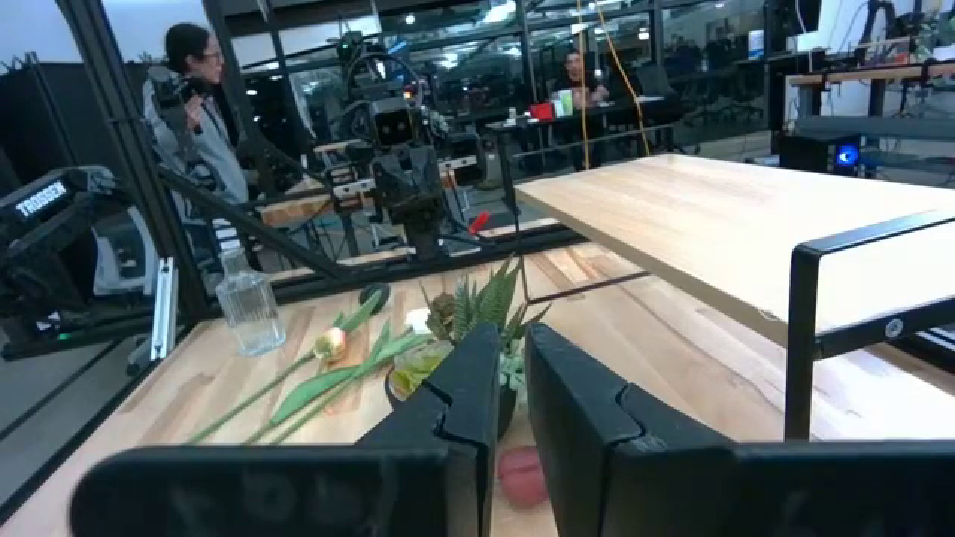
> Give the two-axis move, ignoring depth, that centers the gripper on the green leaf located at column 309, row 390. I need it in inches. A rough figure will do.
left 7 inches, down 9 inches
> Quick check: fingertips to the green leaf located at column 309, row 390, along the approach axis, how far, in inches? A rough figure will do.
~12 inches
